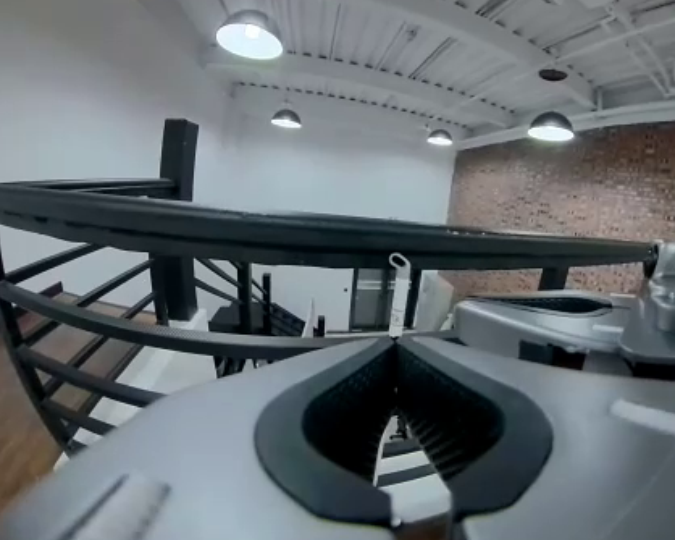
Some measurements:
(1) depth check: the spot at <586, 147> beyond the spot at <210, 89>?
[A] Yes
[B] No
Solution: B
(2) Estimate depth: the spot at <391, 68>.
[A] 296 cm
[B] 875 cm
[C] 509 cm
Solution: A
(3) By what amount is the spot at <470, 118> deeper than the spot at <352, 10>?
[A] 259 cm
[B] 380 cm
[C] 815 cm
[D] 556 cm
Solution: A
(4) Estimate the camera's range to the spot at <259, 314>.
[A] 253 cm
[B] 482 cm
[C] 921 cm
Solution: B
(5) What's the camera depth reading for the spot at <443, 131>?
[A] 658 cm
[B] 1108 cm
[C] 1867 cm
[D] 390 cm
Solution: D
